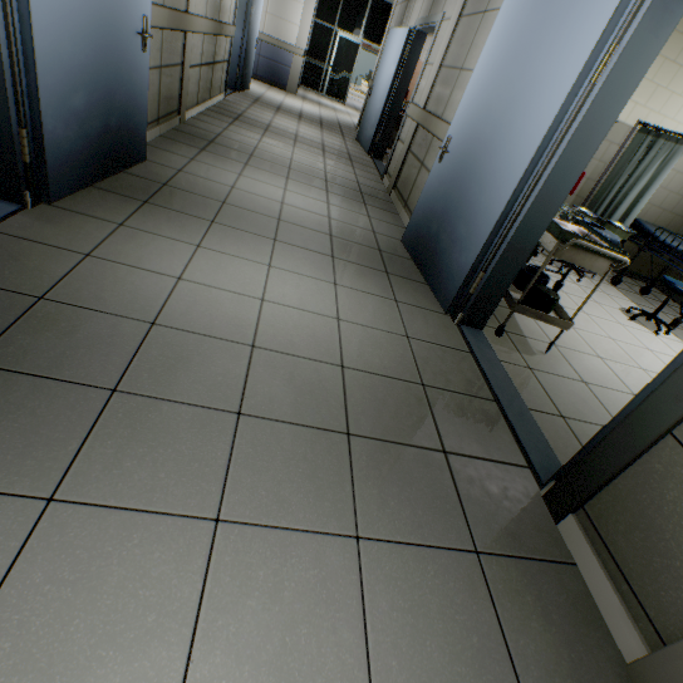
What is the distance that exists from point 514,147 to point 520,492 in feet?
7.33

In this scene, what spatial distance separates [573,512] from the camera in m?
1.74

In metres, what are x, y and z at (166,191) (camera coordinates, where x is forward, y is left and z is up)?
(3.44, 1.47, 1.24)

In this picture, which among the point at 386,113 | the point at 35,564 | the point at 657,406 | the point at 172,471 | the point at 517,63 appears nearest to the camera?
the point at 35,564

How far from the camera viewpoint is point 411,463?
5.93 feet

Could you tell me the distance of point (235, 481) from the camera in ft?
4.77

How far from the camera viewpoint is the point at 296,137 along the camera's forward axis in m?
7.33

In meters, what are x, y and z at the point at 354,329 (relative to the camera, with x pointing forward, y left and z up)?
(2.61, -0.09, 0.07)

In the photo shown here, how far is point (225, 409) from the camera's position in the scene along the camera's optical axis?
1.72m

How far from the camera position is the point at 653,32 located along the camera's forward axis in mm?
2174

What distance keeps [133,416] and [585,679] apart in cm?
184

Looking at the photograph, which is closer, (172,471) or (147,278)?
(172,471)

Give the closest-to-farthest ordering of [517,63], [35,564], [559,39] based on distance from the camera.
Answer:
1. [35,564]
2. [559,39]
3. [517,63]

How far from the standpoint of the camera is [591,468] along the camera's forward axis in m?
1.69

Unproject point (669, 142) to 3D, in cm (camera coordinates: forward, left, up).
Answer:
(513, -406, 244)

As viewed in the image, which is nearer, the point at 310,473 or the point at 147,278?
the point at 310,473

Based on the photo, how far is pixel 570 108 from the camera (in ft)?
8.02

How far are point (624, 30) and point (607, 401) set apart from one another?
2257mm

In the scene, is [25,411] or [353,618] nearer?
[353,618]

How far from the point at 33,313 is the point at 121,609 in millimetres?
1397

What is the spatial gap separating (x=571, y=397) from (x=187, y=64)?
5684 millimetres

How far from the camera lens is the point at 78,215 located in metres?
2.65

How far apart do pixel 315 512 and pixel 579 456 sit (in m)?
1.23
